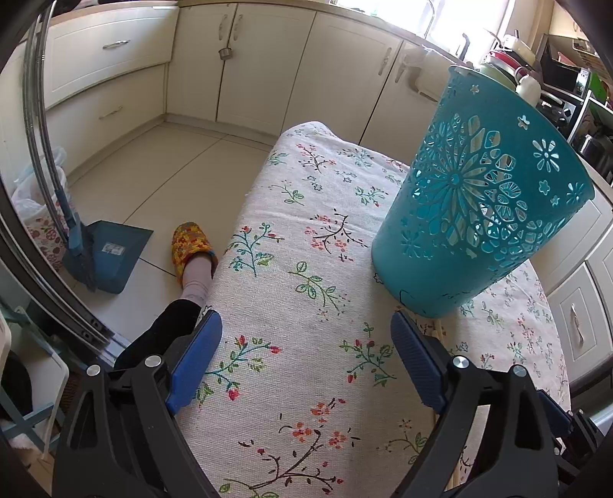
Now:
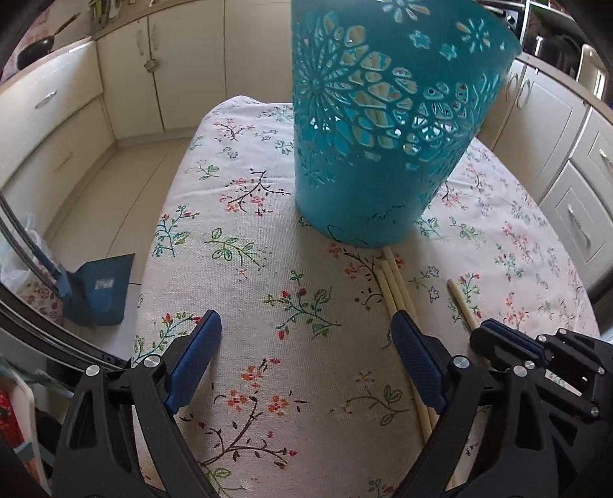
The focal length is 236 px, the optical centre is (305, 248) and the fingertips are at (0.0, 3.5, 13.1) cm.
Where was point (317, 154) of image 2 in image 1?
[425, 233]
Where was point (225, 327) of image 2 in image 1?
[302, 363]
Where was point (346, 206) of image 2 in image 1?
[427, 281]
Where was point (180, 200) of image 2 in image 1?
[263, 217]
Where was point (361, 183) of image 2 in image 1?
[451, 269]
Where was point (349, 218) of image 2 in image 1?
[425, 291]
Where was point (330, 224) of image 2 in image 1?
[404, 289]
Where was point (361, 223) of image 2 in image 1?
[432, 298]
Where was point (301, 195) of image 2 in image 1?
[383, 255]
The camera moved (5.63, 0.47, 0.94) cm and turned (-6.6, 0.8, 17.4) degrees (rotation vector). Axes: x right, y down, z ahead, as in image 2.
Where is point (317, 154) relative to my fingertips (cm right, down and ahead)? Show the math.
Match in image 1: (425, 233)
Lens distortion: too large to triangulate
Depth by eye ≈ 11.9 cm
Right of the camera ≈ 0.7 cm
Down from the camera ≈ -5.0 cm
From the fingertips = (right, down, depth) - fingertips = (0.7, -5.0, 11.9) - (0.0, 3.5, 13.1) = (0.7, -8.5, -1.2) cm
Between the fingers? no
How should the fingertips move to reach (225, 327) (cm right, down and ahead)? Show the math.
Match in image 1: (302, 363)
Lens distortion: too large to triangulate
Depth by eye ≈ 11.6 cm
Right of the camera ≈ -4.2 cm
Down from the camera ≈ 4.2 cm
From the fingertips = (right, down, depth) - fingertips = (-4.2, 4.2, 11.6) - (0.0, 3.5, 13.1) = (-4.2, 0.7, -1.5) cm
Between the fingers? maybe
